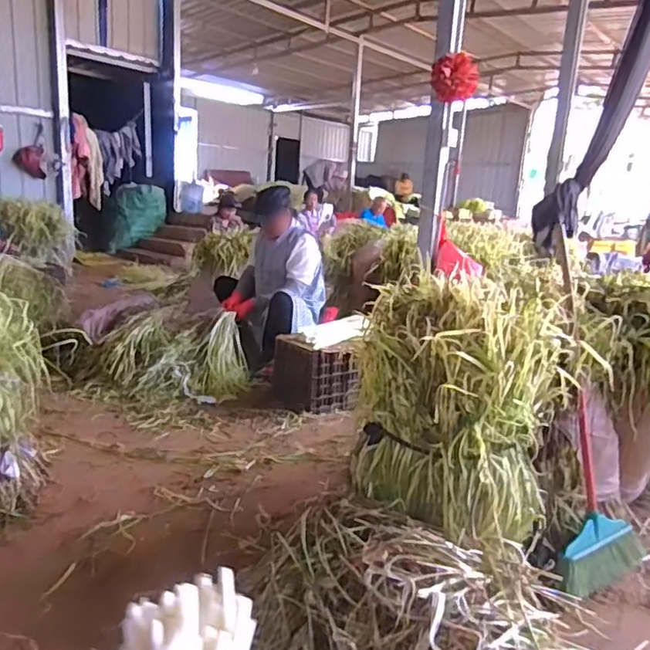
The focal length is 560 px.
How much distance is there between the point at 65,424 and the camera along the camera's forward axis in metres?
2.15

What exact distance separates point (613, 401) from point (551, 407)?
0.32 meters

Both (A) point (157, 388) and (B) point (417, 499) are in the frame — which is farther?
(A) point (157, 388)

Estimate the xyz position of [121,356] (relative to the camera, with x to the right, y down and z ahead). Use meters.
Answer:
(-0.941, 0.145, 2.613)

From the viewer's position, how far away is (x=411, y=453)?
1.22m

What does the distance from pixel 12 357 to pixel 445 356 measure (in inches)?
42.94

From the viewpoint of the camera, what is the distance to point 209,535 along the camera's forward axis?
152.9 cm

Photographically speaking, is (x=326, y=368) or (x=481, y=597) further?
(x=326, y=368)

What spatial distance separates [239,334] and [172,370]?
16.35 inches

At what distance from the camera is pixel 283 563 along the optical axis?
1183mm

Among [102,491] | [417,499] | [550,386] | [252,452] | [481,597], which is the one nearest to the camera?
[481,597]

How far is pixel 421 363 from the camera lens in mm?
1167

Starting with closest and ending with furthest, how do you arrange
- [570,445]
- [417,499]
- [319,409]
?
1. [417,499]
2. [570,445]
3. [319,409]

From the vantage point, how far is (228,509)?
1665mm

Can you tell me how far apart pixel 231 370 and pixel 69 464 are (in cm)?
99.7

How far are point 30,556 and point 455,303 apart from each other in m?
1.21

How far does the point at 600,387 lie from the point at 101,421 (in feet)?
5.77

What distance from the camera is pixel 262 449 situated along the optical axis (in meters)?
2.06

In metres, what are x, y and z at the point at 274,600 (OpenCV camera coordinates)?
(-0.096, 0.524, 1.073)

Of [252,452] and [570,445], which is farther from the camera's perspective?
[252,452]

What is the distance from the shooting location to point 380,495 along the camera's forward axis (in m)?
1.25

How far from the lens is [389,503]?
119.3 centimetres

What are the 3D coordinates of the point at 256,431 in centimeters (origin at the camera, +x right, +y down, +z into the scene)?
(-26.8, 41.7, 221.9)
